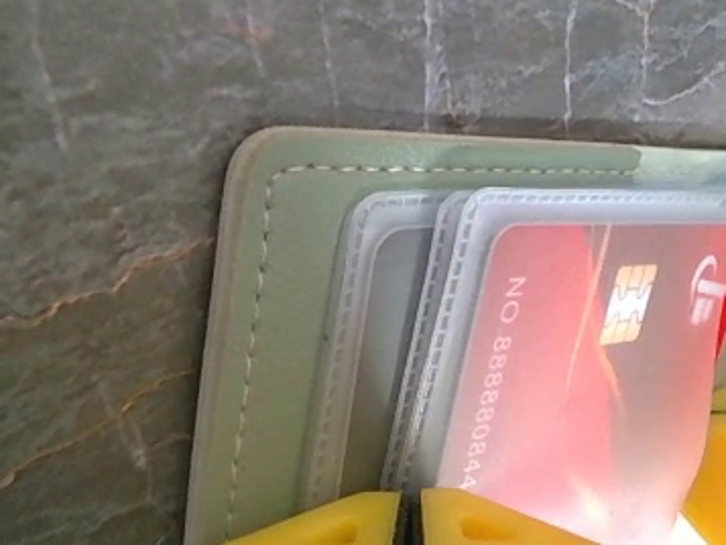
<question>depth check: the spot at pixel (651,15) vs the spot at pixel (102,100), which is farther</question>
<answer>The spot at pixel (651,15).</answer>
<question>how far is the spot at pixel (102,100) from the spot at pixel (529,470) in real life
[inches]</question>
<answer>2.7 inches.</answer>
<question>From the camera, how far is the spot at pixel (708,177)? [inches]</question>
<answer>4.6 inches.</answer>
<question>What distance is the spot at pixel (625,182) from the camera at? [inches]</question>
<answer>4.0 inches.</answer>
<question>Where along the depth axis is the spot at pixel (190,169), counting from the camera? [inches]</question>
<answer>2.8 inches.</answer>
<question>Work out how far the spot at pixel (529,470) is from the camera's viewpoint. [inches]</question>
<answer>4.0 inches.</answer>
